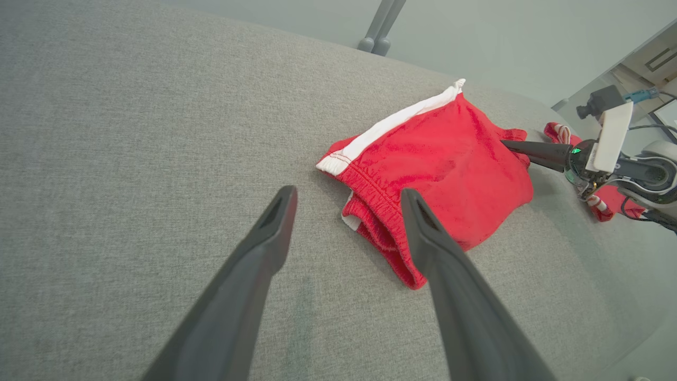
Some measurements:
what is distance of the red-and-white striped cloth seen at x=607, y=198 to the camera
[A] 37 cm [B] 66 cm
A
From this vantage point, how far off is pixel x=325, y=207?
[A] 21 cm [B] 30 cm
A
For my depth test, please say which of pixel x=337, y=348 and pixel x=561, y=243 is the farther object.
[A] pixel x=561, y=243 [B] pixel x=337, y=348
A
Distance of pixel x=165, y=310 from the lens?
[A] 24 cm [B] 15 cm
B
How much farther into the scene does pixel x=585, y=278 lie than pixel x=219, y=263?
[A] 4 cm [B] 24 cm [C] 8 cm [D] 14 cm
D
